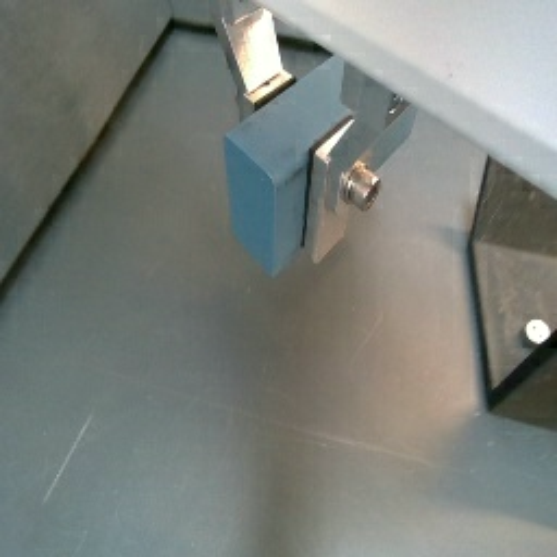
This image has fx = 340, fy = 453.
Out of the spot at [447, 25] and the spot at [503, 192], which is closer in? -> spot at [447, 25]
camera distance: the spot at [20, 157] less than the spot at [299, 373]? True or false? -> false
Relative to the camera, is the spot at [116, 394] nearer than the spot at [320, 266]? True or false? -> true
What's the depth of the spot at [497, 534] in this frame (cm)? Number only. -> 13.7
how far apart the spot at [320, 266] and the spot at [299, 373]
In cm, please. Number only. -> 5.2
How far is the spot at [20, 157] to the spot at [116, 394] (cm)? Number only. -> 12.3
